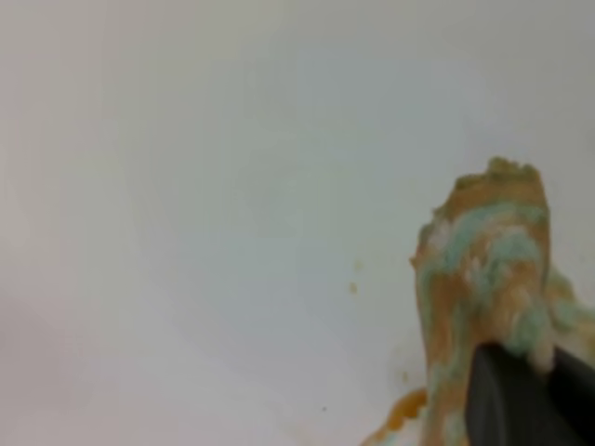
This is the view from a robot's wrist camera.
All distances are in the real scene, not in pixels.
The straight-line distance between point (x=372, y=347) and point (x=83, y=346) is 15.5 cm.
Between point (x=83, y=346) and point (x=366, y=369), the lens is nearest to point (x=366, y=369).
The distance from the camera to point (x=209, y=315) is 23.7 cm.
Measured point to point, point (x=125, y=372) and point (x=209, y=315) are 5.3 cm apart.
Relative to the camera, point (x=115, y=394) sits at a depth of 23.8 cm.
